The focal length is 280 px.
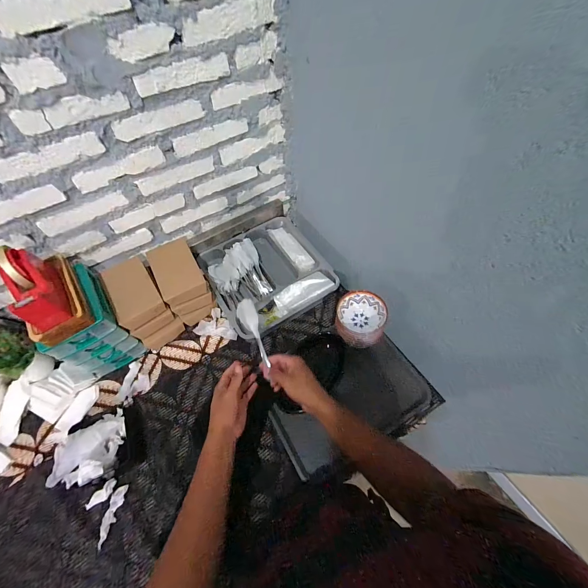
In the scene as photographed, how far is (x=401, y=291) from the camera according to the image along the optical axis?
788 millimetres

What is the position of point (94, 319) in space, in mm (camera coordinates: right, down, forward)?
(-424, 54, 588)

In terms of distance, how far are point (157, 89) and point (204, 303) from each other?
490 millimetres

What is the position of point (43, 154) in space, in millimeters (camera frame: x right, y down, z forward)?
(-481, -269, 532)

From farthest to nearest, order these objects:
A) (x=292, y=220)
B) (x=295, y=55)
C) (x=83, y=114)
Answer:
(x=292, y=220), (x=295, y=55), (x=83, y=114)

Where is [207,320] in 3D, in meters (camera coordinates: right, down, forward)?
(-0.249, 0.078, 0.801)

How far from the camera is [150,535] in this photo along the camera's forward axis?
57.6 cm

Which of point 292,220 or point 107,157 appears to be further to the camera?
point 292,220

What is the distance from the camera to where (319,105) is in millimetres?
800

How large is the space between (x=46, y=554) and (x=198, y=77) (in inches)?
40.91

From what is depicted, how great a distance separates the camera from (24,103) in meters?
0.47

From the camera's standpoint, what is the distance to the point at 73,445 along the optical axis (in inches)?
23.41

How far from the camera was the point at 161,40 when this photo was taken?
0.51 m

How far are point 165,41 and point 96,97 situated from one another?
0.542ft

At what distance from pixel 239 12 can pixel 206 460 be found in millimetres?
826

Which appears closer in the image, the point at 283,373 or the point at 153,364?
the point at 283,373

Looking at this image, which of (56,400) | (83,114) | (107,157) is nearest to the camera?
(83,114)

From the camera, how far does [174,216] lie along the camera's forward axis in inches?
31.13

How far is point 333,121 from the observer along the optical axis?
2.602 feet

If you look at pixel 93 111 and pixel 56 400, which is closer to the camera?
pixel 93 111

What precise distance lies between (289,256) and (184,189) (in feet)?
1.14

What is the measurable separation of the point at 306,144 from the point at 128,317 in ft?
2.39

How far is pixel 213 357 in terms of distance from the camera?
0.77 m
